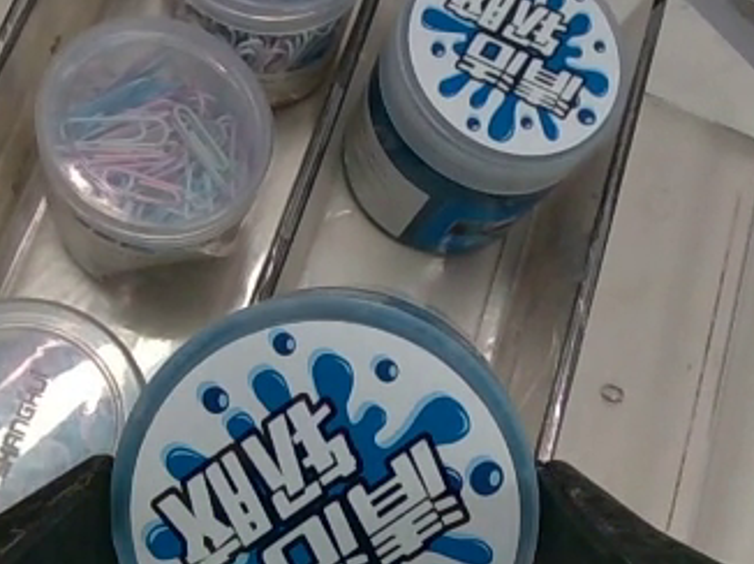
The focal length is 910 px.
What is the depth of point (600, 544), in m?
0.10
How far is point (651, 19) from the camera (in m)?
0.26
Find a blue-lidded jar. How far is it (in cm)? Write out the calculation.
Position in the image: (324, 491)
Opposite edges: (114, 501), (535, 501)
Apparent size = 535 − 114 = 421 px
Real size ≈ 5.8 cm
Depth = focal length × real size / apparent size = 910 × 5.8 / 421 = 12.5 cm
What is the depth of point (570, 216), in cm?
25.9
